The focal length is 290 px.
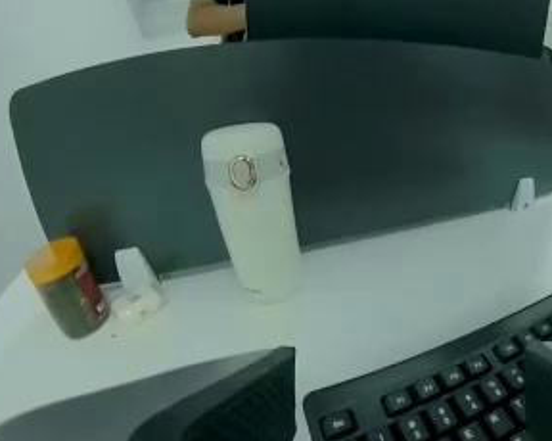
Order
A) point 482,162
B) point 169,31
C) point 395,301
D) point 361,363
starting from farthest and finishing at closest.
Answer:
point 169,31 > point 482,162 > point 395,301 > point 361,363

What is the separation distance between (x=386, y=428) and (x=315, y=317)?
0.486 feet

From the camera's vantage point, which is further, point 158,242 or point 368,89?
point 158,242

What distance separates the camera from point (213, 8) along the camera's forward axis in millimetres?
758

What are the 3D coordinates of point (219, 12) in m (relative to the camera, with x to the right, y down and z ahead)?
(-0.200, -0.564, 0.749)

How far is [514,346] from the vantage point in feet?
0.461

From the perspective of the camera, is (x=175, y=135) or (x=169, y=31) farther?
(x=169, y=31)

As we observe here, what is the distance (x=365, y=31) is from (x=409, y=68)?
0.543 feet

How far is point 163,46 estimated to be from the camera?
8.758 ft

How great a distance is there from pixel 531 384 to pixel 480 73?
1.208 ft

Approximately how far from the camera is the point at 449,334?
0.702 ft

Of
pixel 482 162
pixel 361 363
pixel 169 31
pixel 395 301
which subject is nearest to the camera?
pixel 361 363

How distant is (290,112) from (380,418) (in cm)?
27.8

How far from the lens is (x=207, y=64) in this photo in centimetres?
27.4

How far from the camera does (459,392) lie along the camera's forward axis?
135 mm

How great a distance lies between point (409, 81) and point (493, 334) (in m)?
0.277

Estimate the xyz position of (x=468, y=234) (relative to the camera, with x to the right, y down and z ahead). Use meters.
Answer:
(0.259, 0.023, 0.335)

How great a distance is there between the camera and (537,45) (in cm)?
37.7

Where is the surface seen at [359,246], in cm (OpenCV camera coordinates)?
(10.7, 3.5, 37.2)

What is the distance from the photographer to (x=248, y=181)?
0.793 feet

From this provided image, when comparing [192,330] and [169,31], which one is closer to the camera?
[192,330]

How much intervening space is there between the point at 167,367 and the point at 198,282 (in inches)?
4.60

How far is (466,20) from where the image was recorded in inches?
14.32
